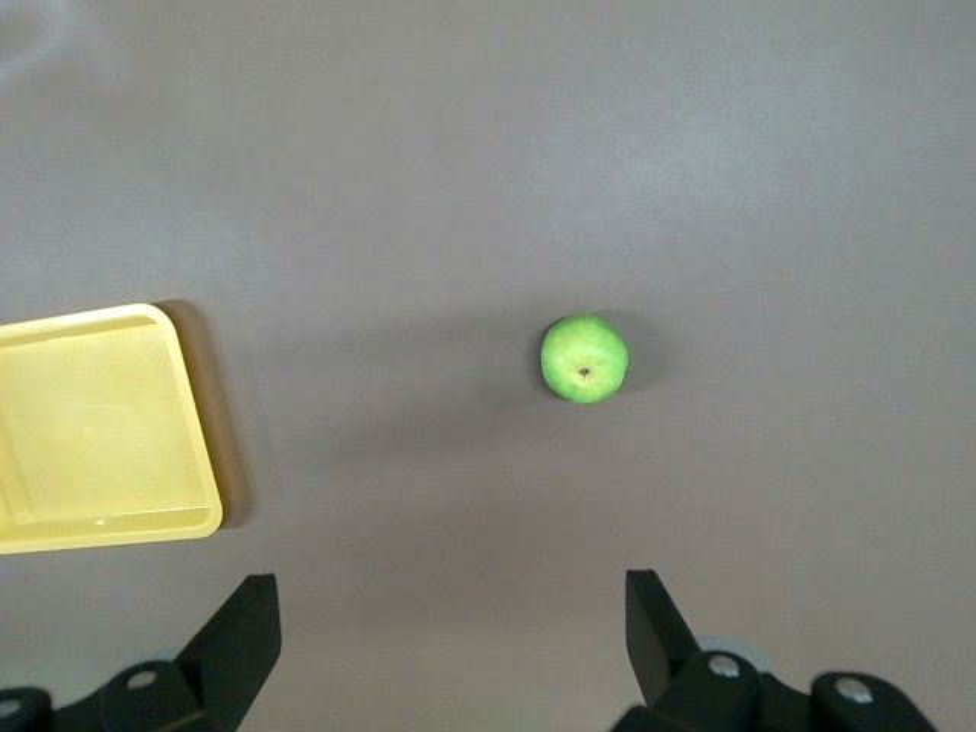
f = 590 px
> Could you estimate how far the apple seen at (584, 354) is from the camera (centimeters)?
I'd estimate 50.3 centimeters.
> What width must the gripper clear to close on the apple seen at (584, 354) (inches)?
Close to 2.9 inches.
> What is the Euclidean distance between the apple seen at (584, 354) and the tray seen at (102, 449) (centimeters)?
About 56.2 centimeters.
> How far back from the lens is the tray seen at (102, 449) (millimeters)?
Roughly 672 millimeters from the viewpoint.
